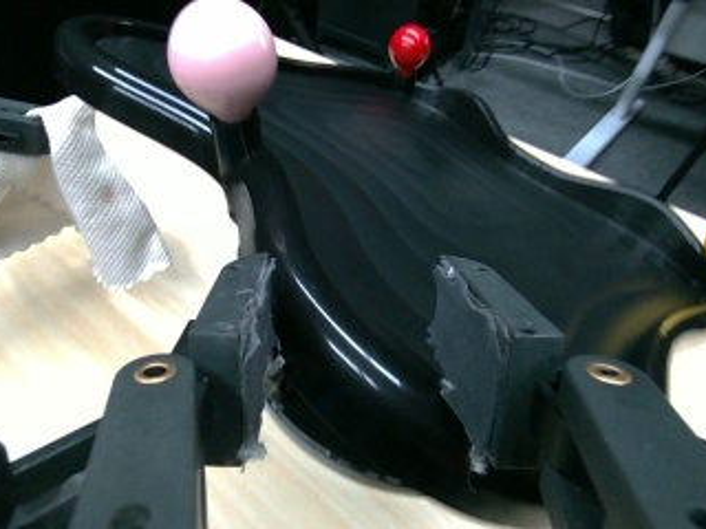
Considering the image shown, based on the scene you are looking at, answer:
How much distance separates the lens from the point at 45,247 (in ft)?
1.330

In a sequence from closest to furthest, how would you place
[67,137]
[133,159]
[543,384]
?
[543,384], [67,137], [133,159]

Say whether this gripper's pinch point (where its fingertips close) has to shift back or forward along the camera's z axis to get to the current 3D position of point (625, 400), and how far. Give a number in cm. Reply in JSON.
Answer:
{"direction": "back", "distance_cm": 4.8}

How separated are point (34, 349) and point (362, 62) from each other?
1671 millimetres

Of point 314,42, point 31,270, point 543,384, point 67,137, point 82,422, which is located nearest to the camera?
point 543,384

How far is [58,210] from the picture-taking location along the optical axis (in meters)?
0.331

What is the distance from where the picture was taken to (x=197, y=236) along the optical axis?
16.61 inches

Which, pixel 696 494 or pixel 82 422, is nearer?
pixel 696 494

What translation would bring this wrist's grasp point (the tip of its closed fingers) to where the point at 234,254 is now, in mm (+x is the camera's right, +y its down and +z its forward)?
(-103, -15, 299)

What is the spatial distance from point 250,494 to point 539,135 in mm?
1551

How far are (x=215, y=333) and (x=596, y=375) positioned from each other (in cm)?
5.5

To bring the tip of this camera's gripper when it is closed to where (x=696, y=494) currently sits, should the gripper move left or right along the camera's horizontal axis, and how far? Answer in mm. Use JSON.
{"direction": "right", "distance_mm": 35}

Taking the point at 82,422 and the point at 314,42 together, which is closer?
the point at 82,422

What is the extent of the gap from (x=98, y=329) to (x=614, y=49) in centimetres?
209.8

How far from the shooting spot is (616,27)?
1838 mm

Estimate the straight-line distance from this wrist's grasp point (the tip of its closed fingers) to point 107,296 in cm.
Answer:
33.3

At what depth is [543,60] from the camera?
6.172 ft

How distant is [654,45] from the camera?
1.413 m

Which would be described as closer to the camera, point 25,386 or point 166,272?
point 25,386

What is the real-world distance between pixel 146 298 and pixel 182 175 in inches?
5.99

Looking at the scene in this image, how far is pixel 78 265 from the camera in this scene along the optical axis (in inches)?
15.56

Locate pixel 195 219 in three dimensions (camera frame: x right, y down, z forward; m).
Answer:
(-0.147, -0.042, 0.436)

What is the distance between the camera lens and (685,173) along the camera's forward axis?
3.807 ft

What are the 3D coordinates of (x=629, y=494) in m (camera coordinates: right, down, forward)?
(0.028, 0.023, 0.051)

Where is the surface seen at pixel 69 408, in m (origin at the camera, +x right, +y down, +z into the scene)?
(-0.197, 0.101, 0.317)

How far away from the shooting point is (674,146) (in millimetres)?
1564
